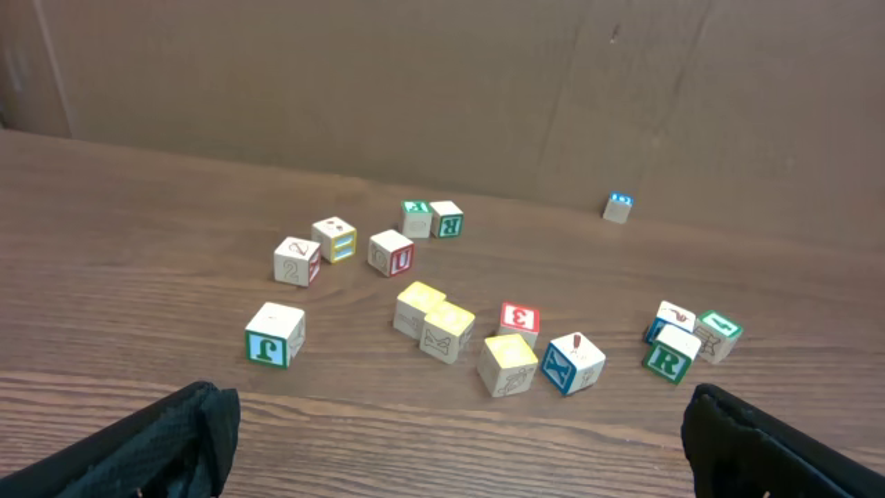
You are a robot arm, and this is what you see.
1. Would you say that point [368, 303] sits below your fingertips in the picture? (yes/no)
No
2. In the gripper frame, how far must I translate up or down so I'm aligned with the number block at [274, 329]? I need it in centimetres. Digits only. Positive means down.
+10.7
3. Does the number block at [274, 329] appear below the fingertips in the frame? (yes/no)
No
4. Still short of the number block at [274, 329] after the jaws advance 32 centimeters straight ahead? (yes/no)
No
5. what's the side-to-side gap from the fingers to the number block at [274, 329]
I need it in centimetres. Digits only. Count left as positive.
+11.3
